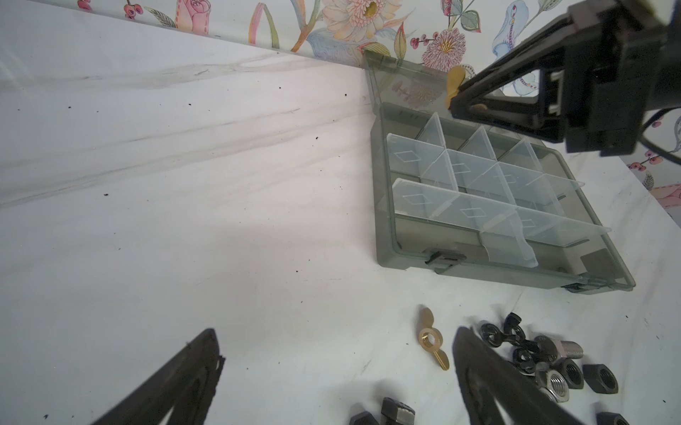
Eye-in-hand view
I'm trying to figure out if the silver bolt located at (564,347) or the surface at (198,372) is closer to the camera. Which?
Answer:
The surface at (198,372) is nearer.
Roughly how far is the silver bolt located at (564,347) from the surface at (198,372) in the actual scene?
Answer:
Roughly 32.5 centimetres.
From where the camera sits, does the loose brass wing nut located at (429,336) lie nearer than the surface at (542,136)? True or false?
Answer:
False
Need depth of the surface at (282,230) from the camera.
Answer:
Approximately 23.7 centimetres.
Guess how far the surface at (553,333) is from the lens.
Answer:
Looks like 26.3 centimetres.
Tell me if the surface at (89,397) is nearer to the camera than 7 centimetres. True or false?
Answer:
False
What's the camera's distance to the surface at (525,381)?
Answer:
Looks like 6.7 centimetres.
